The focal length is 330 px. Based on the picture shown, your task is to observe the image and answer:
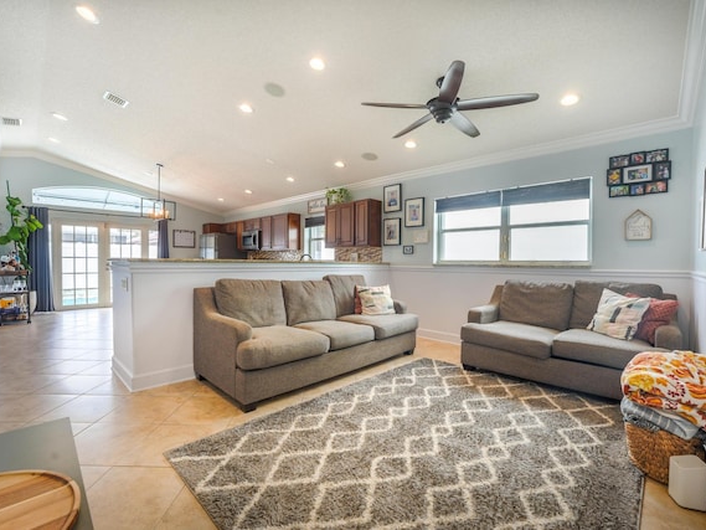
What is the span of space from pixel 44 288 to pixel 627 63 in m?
9.56

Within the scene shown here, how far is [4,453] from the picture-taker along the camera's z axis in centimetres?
84

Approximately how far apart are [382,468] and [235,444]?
2.85 feet

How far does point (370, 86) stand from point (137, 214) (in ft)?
23.9

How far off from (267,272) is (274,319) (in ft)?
2.09

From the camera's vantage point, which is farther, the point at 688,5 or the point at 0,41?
the point at 0,41

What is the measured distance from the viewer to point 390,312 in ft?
12.7

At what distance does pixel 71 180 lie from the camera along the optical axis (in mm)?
7043

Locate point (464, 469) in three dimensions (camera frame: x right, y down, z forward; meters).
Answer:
(0.58, 1.07, 1.74)

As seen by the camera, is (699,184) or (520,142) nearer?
(699,184)

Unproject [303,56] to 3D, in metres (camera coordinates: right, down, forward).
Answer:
(-0.44, -1.85, 2.95)

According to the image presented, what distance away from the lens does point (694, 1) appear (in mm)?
2045

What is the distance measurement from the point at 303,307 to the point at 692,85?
377 centimetres

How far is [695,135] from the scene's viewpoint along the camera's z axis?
286cm

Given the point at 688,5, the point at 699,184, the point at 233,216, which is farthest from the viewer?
the point at 233,216

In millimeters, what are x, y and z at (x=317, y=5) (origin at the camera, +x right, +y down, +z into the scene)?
(-264, -1897, 2428)

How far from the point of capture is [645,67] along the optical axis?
2.57m

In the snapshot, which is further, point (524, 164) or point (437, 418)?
point (524, 164)

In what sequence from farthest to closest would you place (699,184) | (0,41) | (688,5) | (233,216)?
(233,216) → (0,41) → (699,184) → (688,5)

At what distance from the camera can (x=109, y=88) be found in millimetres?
3920

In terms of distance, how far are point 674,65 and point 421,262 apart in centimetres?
315

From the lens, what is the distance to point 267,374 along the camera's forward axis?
2448 mm

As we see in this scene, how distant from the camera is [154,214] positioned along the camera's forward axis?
5.62 metres
